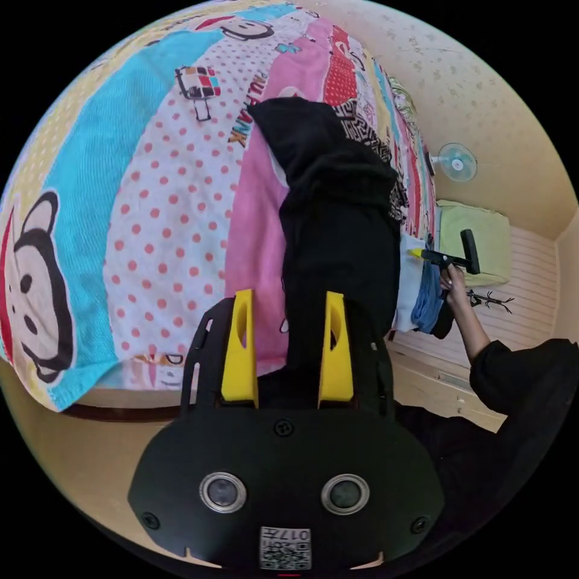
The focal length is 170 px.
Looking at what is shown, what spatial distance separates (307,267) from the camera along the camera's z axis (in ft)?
0.630

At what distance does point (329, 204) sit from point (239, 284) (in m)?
0.149

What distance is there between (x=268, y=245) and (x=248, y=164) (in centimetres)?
8.1

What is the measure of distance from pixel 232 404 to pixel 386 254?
381 mm

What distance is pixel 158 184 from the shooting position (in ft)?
0.280

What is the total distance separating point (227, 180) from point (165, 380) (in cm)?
17.4

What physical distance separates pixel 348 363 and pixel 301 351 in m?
0.138

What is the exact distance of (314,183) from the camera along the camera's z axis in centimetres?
15.9

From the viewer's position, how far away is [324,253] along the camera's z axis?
204 millimetres

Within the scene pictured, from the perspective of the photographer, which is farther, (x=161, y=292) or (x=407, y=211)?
(x=407, y=211)

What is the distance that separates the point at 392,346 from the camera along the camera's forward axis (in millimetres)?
2160

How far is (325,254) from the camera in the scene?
205 mm

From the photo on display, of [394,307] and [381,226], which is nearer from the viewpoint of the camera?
[381,226]

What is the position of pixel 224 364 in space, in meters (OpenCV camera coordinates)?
(-0.031, 0.032, 0.072)

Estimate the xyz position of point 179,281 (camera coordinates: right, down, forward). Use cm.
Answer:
(-8.4, -1.0, 11.1)

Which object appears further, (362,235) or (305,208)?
(362,235)

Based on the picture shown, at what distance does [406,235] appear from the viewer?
15.95 inches

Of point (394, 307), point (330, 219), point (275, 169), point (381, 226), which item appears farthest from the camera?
point (394, 307)

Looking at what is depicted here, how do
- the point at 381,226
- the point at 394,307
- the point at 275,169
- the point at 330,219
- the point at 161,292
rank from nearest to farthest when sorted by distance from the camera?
the point at 161,292
the point at 275,169
the point at 330,219
the point at 381,226
the point at 394,307

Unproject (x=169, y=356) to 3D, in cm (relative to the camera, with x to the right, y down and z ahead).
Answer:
(-9.7, 4.8, 10.9)

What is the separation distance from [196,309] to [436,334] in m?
0.850

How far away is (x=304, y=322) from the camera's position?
200mm

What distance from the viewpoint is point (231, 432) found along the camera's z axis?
4.3 centimetres
